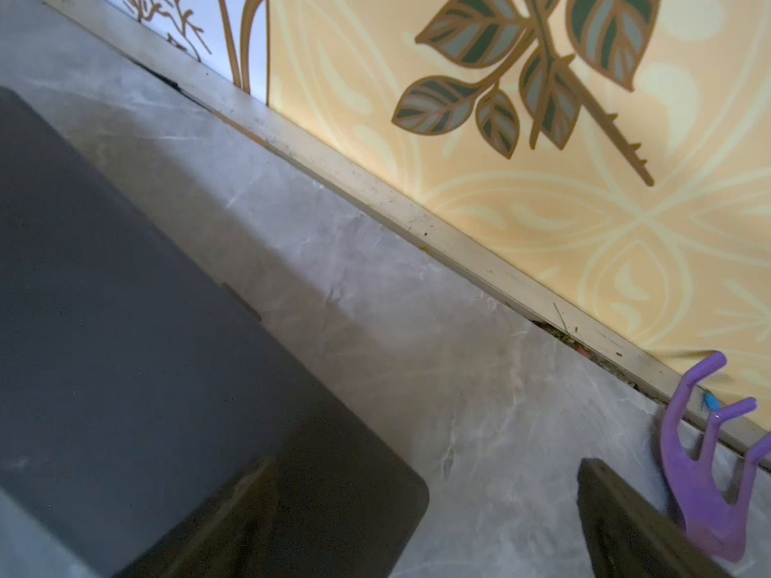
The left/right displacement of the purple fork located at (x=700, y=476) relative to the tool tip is 0.17 m to the right.
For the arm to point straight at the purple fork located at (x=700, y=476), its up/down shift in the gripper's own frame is 0.09 m down.
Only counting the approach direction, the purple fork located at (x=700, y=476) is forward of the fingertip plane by 0.06 m.
